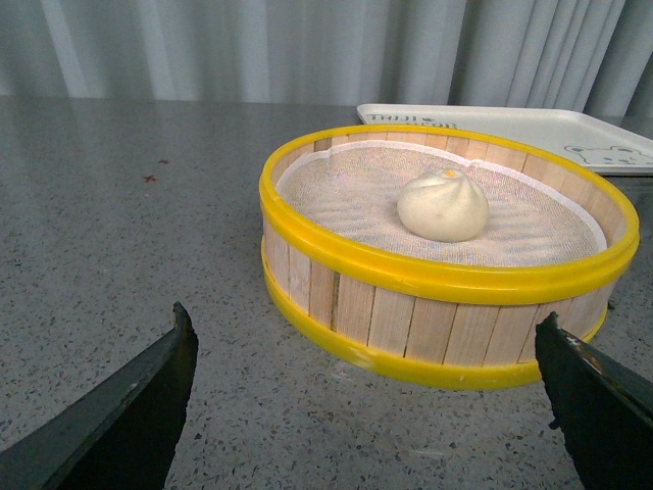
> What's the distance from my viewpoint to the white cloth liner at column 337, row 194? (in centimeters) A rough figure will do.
31 centimeters
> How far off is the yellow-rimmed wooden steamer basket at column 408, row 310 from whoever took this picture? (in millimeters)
177 millimeters
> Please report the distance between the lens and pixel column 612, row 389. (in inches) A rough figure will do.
3 inches
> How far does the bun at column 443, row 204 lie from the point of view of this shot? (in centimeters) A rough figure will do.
25 centimeters
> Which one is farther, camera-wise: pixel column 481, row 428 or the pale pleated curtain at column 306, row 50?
The pale pleated curtain at column 306, row 50
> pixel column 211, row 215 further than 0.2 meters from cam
Yes
